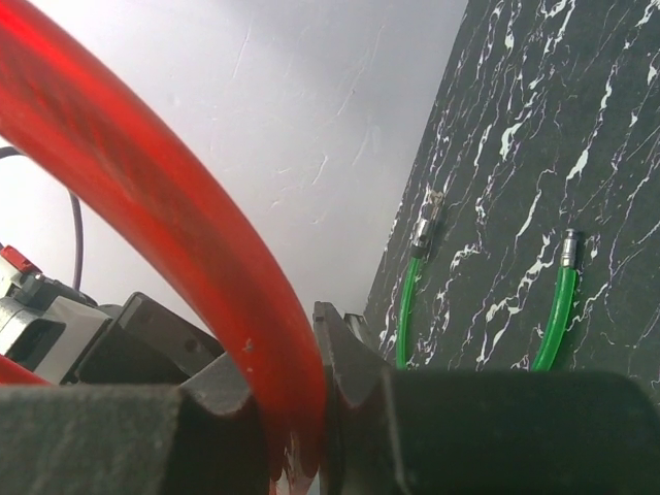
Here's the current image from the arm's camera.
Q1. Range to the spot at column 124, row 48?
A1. 69.9 cm

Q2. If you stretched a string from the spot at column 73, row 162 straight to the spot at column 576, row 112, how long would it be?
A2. 45.0 cm

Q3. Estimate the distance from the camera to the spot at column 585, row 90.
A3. 40.9 cm

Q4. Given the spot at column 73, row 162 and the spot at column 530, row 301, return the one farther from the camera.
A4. The spot at column 530, row 301

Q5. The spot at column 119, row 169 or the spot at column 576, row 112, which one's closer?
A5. The spot at column 119, row 169

